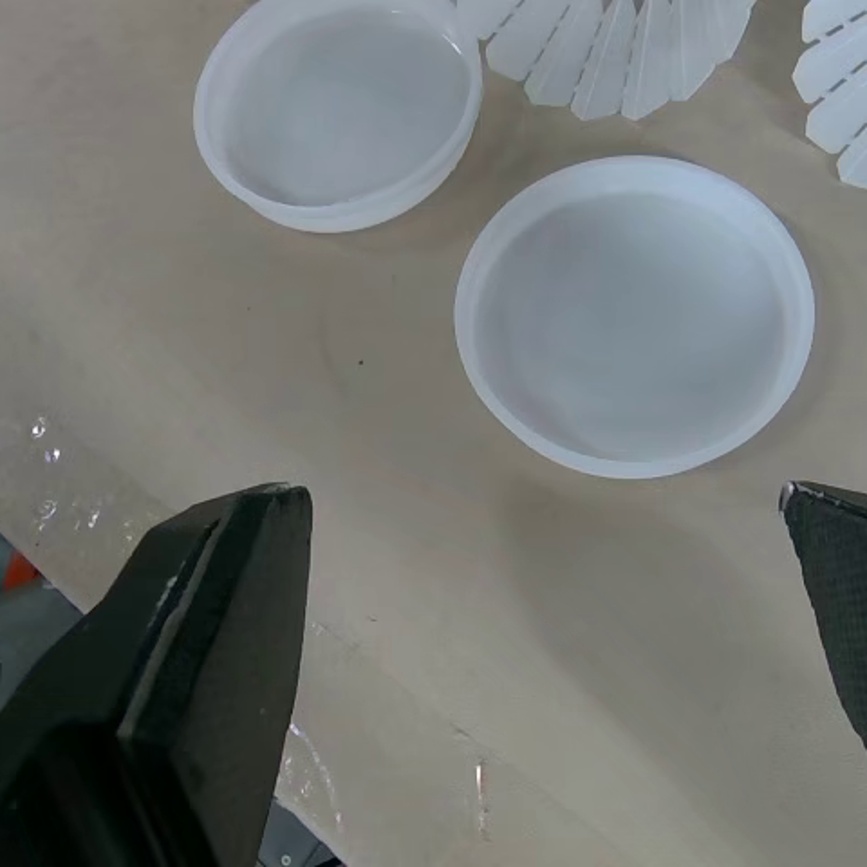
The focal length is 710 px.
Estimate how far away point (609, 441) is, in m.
0.138
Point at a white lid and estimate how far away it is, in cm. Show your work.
Pixel: (336, 107)
Opposite edges: (195, 115), (475, 115)
Size in the image = 475 - 195 = 280 px
True size: about 6.7 cm
Depth = focal length * true size / size in the image = 710 * 6.7 / 280 = 17.0 cm
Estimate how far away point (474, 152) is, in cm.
16.6
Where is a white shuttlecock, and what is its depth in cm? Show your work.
Pixel: (600, 58)
Opposite edges: (488, 59), (728, 59)
Size in the image = 728 - 488 = 240 px
True size: about 5.4 cm
Depth = focal length * true size / size in the image = 710 * 5.4 / 240 = 16.0 cm
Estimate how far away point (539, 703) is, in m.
0.134
